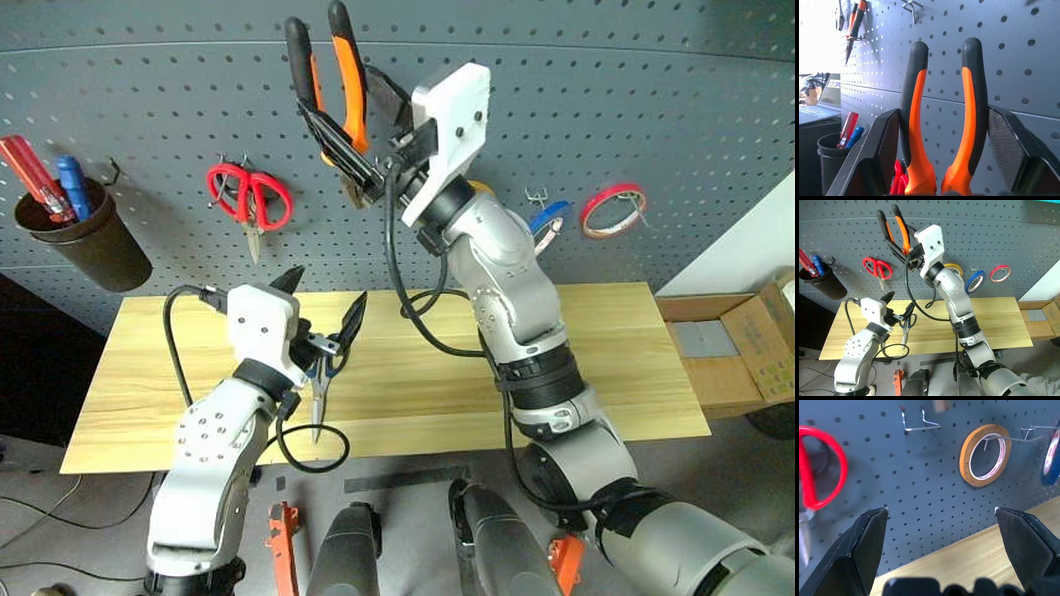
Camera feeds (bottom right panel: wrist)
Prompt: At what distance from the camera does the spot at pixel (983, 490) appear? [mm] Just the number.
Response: 315

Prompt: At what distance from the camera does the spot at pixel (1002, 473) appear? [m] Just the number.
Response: 0.311

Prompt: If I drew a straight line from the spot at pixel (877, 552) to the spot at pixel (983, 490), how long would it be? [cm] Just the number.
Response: 27.2

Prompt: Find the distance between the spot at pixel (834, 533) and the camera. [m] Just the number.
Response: 0.230

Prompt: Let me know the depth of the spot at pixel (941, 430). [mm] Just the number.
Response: 219

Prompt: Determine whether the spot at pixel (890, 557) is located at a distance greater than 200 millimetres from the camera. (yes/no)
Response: Yes.

